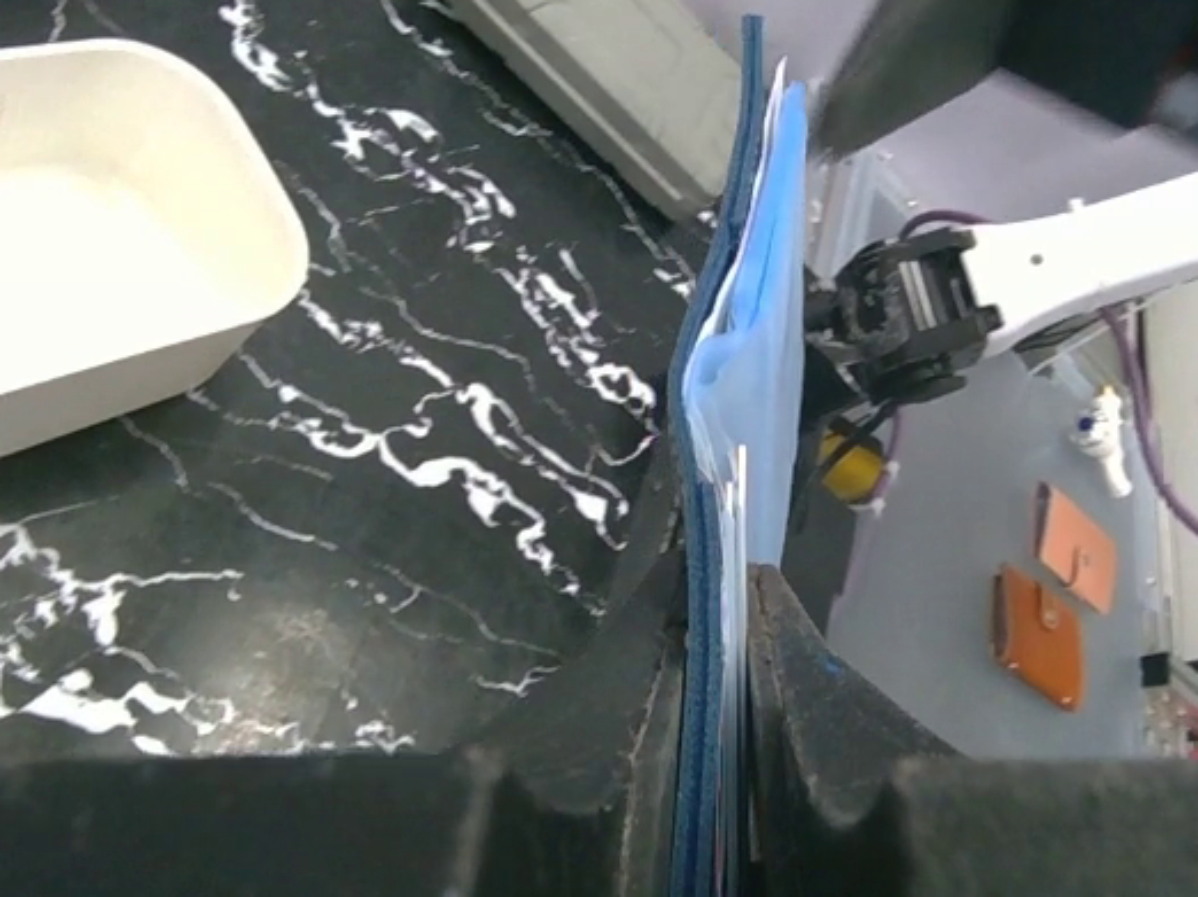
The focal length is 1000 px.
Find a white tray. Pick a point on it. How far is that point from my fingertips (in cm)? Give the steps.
Where the fingertips would meet: at (716, 575), depth: about 14.9 cm
White tray: at (44, 235), depth: about 36.2 cm
Forward = object depth - fingertip depth = 36.2 - 14.9 = 21.3 cm
Right of the fingertips: about -25.1 cm
Down from the fingertips: about -10.0 cm
Total distance = sqrt(forward^2 + right^2 + down^2) = sqrt(21.3^2 + (-25.1)^2 + (-10.0)^2) = 34.4 cm
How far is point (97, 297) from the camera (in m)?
0.369
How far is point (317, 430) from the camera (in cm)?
41.5
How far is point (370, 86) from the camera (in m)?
0.491
